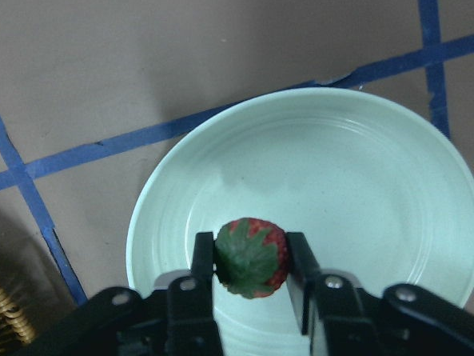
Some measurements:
### Which side edge of the frame is the plate at column 343, row 167 farthest from: right or left?
left

### If you cut the picture in two and binned the half without the part of the plate at column 343, row 167, which half, right or left, did you bin?
left

